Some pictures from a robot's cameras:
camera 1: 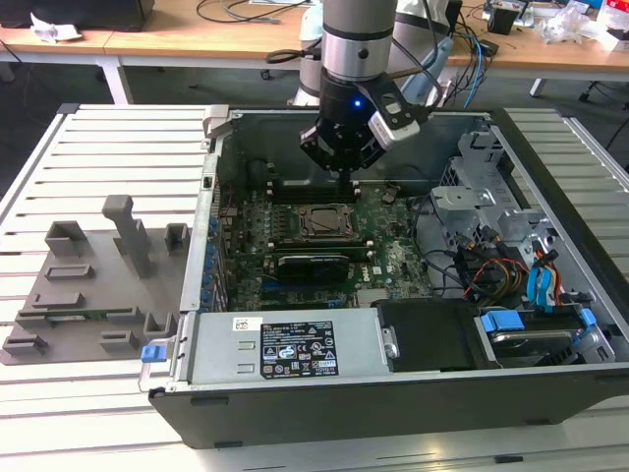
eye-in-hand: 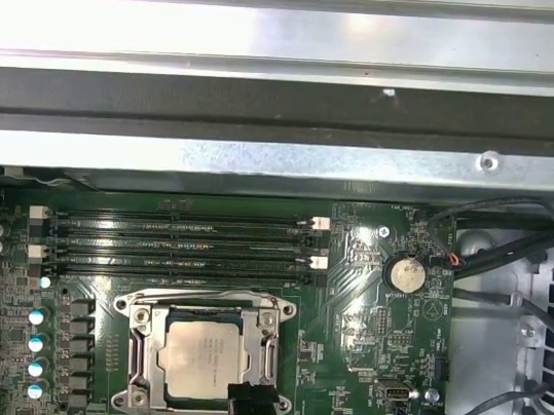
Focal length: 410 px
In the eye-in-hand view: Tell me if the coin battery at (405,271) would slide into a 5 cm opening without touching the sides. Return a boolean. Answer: True
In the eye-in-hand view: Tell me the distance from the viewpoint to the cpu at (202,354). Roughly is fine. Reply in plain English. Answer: The camera is 23 cm from the cpu at (202,354).
